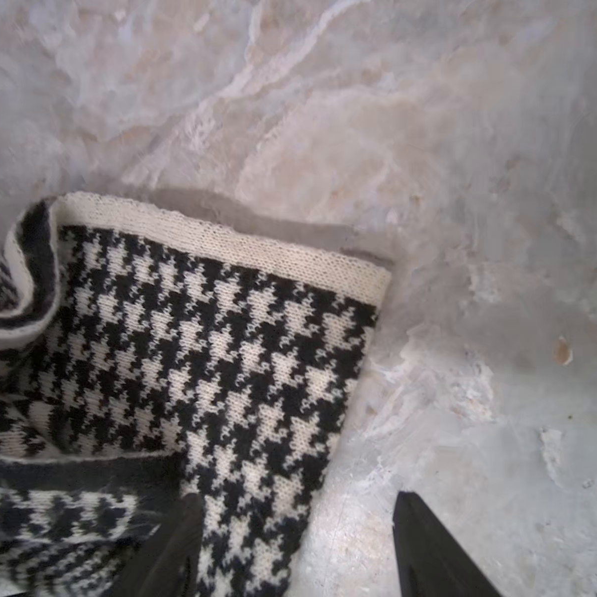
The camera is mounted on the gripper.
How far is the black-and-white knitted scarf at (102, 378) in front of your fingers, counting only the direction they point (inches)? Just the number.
4.0
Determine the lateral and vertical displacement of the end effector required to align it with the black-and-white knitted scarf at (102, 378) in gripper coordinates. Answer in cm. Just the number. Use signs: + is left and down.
(12.5, 4.0)
